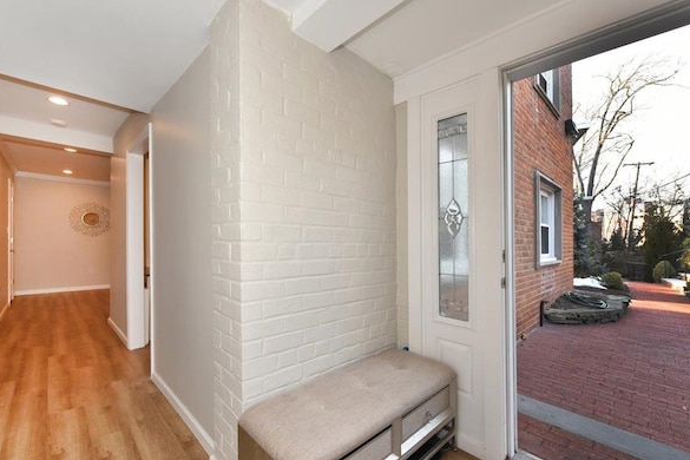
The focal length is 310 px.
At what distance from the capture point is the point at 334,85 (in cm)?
179

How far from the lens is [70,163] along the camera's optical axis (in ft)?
17.3

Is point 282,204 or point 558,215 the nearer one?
point 282,204

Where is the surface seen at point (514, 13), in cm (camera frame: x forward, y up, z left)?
(155, 107, -83)

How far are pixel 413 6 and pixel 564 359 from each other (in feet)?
10.9

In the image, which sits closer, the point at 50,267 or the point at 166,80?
the point at 166,80

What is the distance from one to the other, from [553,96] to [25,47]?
5.27 metres

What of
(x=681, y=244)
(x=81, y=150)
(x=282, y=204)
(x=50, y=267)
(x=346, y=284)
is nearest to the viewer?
(x=282, y=204)

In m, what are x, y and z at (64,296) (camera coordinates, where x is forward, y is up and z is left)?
(6.13, -1.38, 5.80)

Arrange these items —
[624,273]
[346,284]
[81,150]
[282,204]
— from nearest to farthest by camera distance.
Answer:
[282,204], [346,284], [624,273], [81,150]

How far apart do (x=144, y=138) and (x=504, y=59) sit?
293 cm

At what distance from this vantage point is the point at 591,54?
155 centimetres

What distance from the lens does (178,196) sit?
6.85 ft

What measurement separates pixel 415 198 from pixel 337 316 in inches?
35.8

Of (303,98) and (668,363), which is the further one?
(668,363)

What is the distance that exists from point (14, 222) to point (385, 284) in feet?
26.5

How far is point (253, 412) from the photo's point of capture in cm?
131

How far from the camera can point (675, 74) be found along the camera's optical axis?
7.84ft

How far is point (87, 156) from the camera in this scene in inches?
188

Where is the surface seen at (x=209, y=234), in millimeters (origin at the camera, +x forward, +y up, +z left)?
(1719, -25, 774)

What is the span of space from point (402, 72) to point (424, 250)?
1.21m

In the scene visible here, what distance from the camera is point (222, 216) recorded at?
4.92ft

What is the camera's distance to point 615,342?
122 inches
